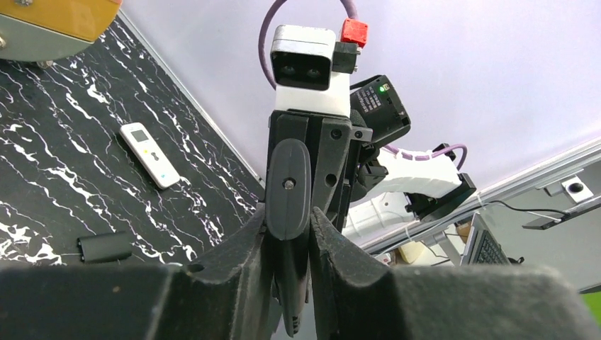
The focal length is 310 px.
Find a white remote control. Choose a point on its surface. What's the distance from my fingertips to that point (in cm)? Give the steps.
Where the fingertips would meet: pixel (290, 209), depth ≈ 14.9 cm
White remote control: pixel (140, 142), depth ≈ 54.6 cm
Forward = object depth − fingertip depth = 54.6 − 14.9 = 39.7 cm
Right of the fingertips ≈ -27.4 cm
Down from the fingertips ≈ -7.3 cm
Distance = √(forward² + right² + down²) = √(39.7² + (-27.4)² + (-7.3)²) = 48.8 cm
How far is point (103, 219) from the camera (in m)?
0.442
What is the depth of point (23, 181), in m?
0.384
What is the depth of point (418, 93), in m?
0.732
